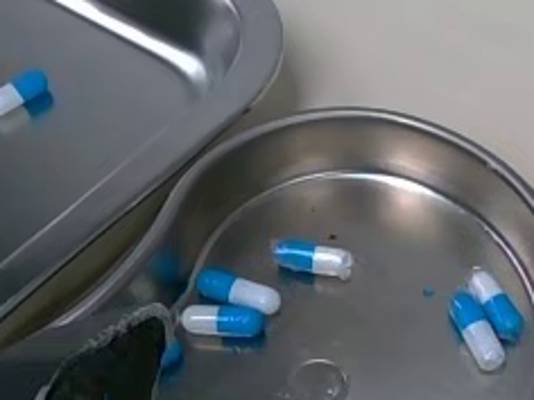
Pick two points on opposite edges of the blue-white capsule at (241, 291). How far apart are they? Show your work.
Real size ≈ 2.2 cm
Edge pixels: (197, 280), (278, 301)
Apparent size = sqrt((278 - 197)^2 + (301 - 280)^2) = 84 px
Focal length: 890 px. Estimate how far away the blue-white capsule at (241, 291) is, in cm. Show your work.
Depth = focal length * real size / apparent size = 890 * 2.2 / 84 = 23.3 cm
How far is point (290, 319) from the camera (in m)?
0.223
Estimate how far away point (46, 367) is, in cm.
7.5
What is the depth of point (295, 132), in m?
0.242
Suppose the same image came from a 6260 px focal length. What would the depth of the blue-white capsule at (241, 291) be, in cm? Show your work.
Depth = focal length * real size / apparent size = 6260 * 2.2 / 84 = 164.0 cm
